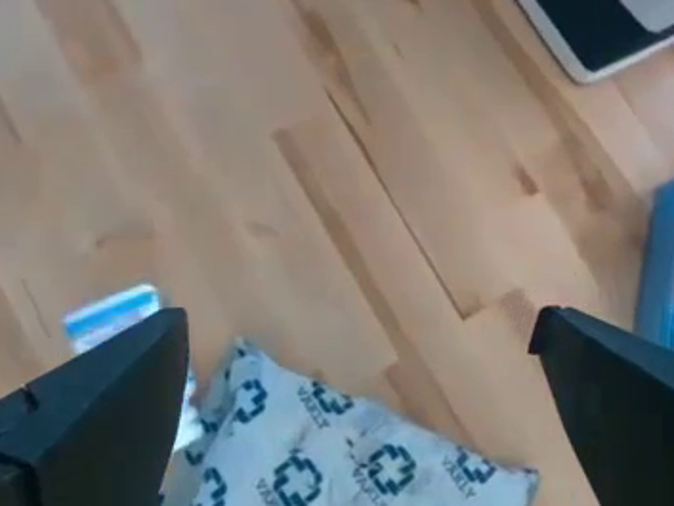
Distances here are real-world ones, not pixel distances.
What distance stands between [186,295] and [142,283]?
0.084ft

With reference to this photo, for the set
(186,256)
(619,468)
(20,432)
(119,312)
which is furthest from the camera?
(186,256)

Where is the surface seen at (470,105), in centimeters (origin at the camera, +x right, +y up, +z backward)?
(8.5, 9.4, -39.8)

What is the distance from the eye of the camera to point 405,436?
0.33 m

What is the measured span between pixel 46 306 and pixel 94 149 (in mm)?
95

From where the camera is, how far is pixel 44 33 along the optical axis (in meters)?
0.37

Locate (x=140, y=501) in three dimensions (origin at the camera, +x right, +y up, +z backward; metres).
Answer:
(-0.026, -0.033, -0.083)

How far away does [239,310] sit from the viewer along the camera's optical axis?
35.8 cm

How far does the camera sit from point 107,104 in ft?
1.21

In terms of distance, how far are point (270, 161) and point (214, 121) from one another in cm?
4.2

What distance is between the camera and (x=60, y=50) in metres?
0.37

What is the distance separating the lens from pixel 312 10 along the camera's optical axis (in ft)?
1.30

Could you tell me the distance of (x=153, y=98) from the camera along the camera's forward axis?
37.3 cm

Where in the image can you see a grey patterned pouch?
[327,466]

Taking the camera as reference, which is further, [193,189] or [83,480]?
[193,189]

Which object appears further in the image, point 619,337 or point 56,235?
point 56,235

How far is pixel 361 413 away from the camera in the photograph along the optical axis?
32.6cm

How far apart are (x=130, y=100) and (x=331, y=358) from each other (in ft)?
0.64
